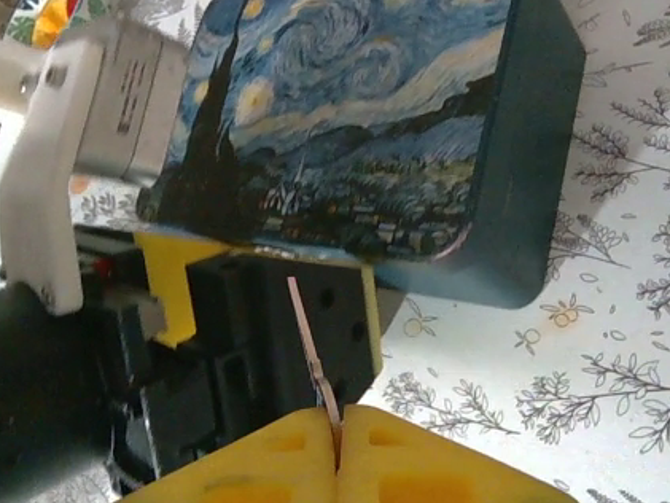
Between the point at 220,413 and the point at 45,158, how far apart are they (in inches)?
3.05

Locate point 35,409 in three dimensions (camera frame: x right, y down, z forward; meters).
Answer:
(-0.071, 0.038, 0.150)

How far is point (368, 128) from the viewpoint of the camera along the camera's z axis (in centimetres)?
22.0

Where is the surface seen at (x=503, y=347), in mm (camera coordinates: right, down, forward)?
(66, 37, 247)

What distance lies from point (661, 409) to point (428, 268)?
0.092 metres

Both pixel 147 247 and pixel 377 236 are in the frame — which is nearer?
pixel 147 247

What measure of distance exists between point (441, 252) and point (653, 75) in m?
0.130

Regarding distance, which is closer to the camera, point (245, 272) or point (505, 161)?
point (245, 272)

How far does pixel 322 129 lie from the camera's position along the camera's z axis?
0.766ft

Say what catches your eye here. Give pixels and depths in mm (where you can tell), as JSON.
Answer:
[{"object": "thin pale metal key", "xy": [312, 350]}, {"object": "blue starry-night painted rectangular tin", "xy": [354, 112], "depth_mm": 226}]

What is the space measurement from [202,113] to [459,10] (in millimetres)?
129

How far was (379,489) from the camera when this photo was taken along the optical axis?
0.233 ft

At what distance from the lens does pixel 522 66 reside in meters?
0.204

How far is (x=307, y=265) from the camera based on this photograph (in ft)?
0.552

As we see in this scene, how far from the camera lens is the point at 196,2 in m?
0.468

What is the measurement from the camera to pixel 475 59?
0.660 feet

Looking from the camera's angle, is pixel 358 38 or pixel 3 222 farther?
pixel 358 38

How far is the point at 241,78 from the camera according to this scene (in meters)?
0.273
